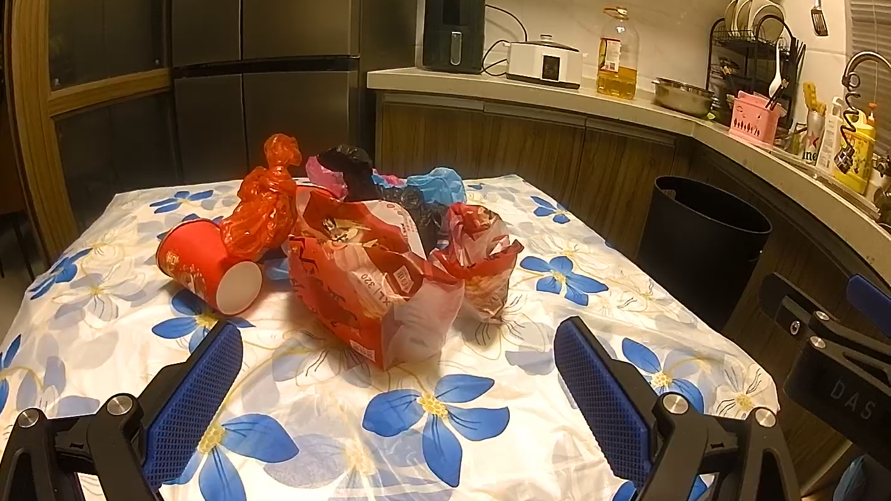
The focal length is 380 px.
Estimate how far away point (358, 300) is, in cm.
23.8
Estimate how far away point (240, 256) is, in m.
0.28
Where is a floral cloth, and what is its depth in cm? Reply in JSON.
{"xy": [454, 482], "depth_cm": 18.3}
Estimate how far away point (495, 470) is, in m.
0.19
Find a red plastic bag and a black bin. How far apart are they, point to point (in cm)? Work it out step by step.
Red plastic bag: pixel (362, 271), depth: about 23.4 cm
Black bin: pixel (704, 240), depth: about 38.5 cm
Offset across the image: about 43.3 cm
Depth offset = 38.5 - 23.4 = 15.1 cm
Distance = sqrt(offset across the image^2 + depth offset^2) = sqrt(43.3^2 + 15.1^2) = 45.9 cm
